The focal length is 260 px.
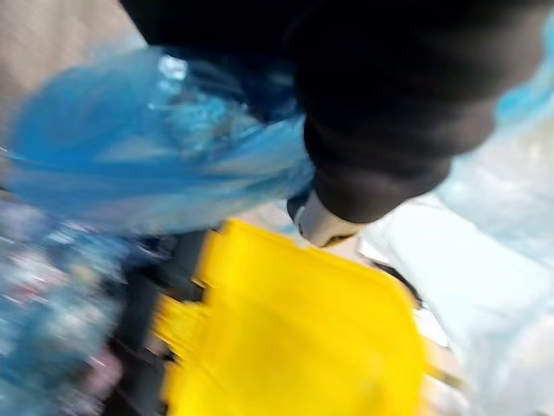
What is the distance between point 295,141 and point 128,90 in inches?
2.31

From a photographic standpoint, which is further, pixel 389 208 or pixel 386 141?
pixel 389 208

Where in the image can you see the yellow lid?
(294, 346)

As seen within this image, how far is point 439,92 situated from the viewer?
4.2cm

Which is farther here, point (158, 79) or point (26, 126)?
point (26, 126)

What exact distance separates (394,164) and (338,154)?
13 millimetres

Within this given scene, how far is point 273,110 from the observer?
3.40 inches

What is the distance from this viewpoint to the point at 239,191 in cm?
9.9

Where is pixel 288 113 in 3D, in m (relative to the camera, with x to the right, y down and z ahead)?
(0.001, -0.033, 0.085)

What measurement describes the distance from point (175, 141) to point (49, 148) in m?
0.055

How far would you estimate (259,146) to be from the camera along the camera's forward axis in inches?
3.44

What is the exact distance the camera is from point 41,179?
4.14 inches

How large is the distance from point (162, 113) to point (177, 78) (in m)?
0.015

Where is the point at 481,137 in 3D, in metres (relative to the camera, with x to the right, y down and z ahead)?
(0.041, -0.016, 0.055)

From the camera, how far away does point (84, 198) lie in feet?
0.399

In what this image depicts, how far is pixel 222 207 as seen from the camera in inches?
4.03

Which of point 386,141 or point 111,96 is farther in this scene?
point 111,96

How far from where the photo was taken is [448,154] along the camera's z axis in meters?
0.057
